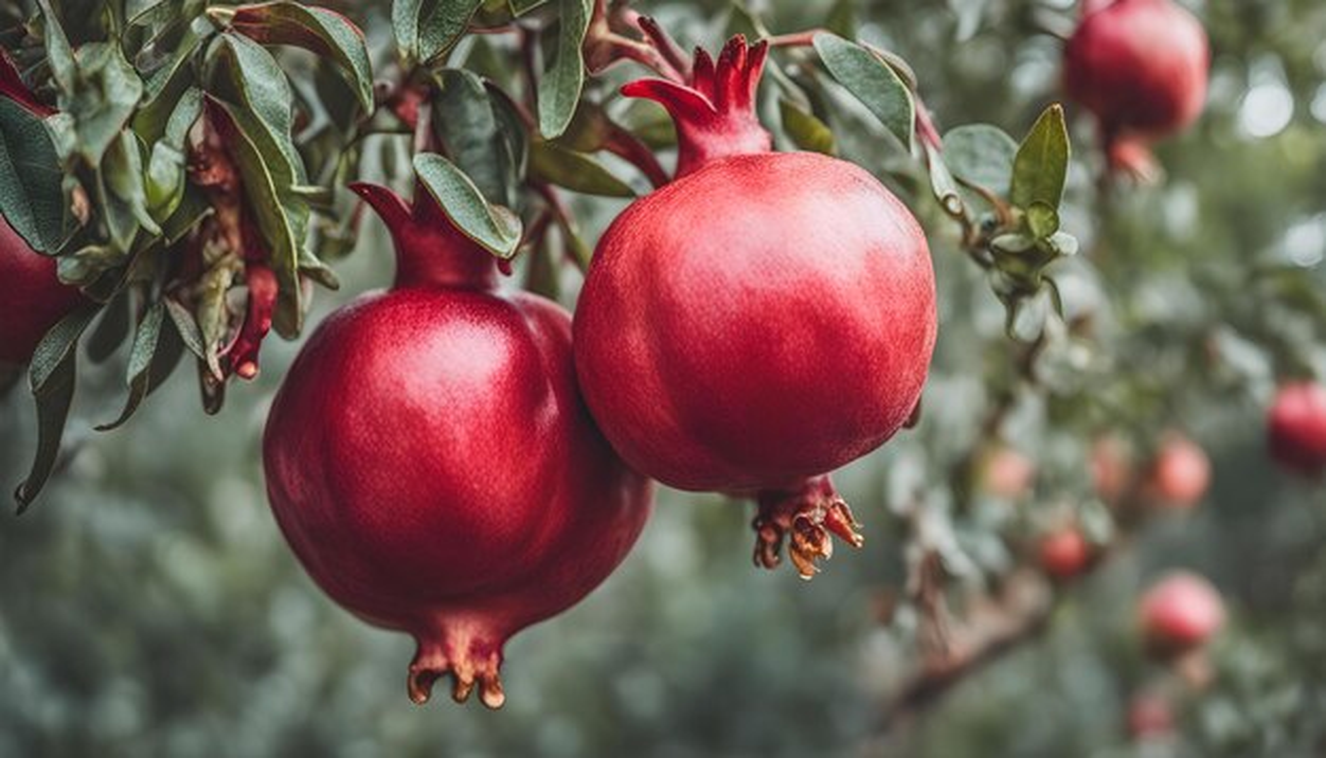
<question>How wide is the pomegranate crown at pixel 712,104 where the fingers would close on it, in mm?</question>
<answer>Approximately 35 mm.</answer>
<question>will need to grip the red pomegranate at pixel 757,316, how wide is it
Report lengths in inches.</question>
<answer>3.1 in</answer>
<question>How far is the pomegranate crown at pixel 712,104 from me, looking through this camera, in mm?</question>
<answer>The camera is 544 mm from the pomegranate crown at pixel 712,104.</answer>
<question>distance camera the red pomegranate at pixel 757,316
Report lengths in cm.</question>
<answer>48.3 cm.</answer>
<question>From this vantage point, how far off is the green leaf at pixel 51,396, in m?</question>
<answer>Depth: 0.541 m.</answer>
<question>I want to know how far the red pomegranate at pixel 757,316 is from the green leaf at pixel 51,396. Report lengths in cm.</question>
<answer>Roughly 17.9 cm in a straight line.</answer>
